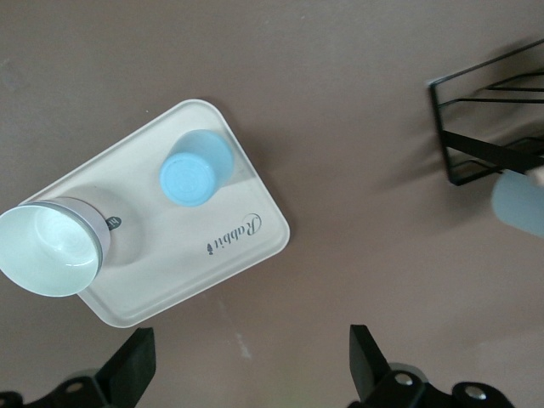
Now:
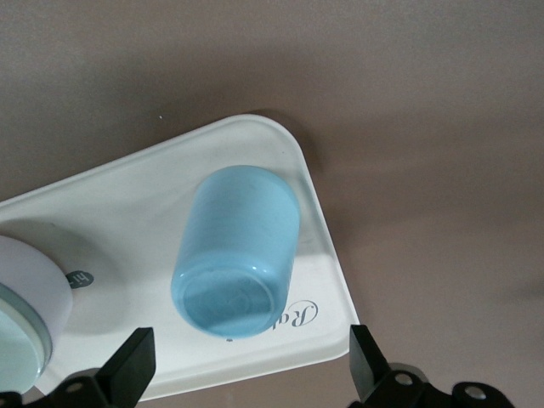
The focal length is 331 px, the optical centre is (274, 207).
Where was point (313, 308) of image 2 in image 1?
[257, 218]
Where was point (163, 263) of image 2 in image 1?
[161, 201]
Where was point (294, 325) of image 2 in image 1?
[249, 234]
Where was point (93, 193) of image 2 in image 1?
[116, 162]
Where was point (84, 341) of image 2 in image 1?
[120, 270]
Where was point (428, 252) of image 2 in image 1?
[315, 166]
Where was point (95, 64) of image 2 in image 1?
[110, 89]
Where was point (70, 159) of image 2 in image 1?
[102, 144]
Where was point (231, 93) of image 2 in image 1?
[181, 92]
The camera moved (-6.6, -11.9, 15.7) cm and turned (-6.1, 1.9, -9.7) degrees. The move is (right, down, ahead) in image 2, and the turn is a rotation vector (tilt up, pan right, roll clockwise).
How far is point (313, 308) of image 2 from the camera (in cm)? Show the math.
In image 1: (257, 218)
Lens distortion: small
With the camera's turn undone = (257, 218) rotated by (6.1, -1.9, 9.7) degrees = (247, 179)
Parallax in y = 179 - 308 = -129 px
Pixels from centre = 179 - 207 = -28 px
Depth = (focal length * move down - pixels from centre * move ahead) / parallax = (331 * (-11.9) - (-28) * 15.7) / (-129) = (-3938.9 - (-439.6)) / (-129) = -3499.3 / (-129) = 27.1 cm
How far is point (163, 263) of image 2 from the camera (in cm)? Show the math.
In image 1: (161, 201)
Lens distortion: small
With the camera's turn undone = (161, 201) rotated by (6.1, -1.9, 9.7) degrees = (153, 145)
Parallax in y = 145 - 263 = -118 px
Pixels from centre = 145 - 207 = -62 px
Depth = (focal length * move down - pixels from centre * move ahead) / parallax = (331 * (-11.9) - (-62) * 15.7) / (-118) = (-3938.9 - (-973.4)) / (-118) = -2965.5 / (-118) = 25.1 cm
